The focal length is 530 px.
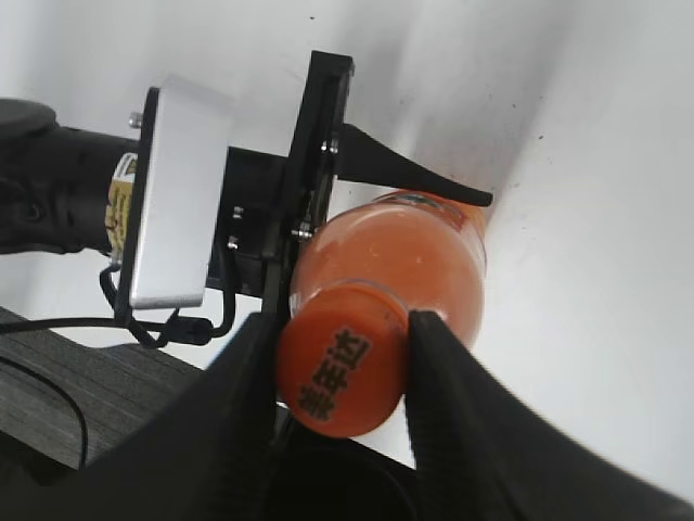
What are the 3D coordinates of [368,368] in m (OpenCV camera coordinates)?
(0.004, 0.025, 0.105)

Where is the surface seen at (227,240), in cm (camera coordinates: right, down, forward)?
(-4.8, 0.0, 21.0)

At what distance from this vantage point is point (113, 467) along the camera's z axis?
0.218ft

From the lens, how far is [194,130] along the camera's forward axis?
0.509 ft

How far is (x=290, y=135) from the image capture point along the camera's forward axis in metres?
0.363

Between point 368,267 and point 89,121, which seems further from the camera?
point 89,121

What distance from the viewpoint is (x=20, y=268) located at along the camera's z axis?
45.2cm

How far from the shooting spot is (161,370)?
4.549ft

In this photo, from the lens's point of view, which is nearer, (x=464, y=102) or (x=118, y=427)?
(x=464, y=102)

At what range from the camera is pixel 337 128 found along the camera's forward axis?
22.9 cm

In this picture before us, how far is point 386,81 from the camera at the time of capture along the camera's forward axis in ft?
1.111

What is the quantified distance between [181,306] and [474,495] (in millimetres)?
122

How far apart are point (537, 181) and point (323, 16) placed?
0.170 metres

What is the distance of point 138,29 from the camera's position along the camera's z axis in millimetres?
382

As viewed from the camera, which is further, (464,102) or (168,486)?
(464,102)

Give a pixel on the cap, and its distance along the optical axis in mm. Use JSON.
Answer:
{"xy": [342, 368], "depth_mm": 105}

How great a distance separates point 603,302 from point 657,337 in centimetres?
3.6

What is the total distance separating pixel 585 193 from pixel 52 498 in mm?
315
